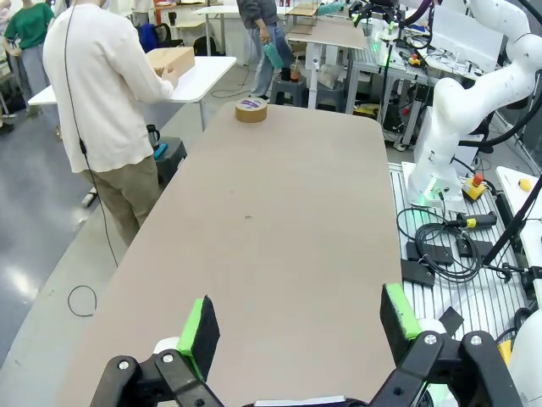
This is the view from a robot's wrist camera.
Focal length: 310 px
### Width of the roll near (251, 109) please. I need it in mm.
approx. 107 mm

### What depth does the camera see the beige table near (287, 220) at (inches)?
approx. 28.1 in

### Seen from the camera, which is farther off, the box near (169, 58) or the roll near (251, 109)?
the box

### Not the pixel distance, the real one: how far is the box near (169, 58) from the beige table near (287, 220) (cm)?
approx. 107.3 cm

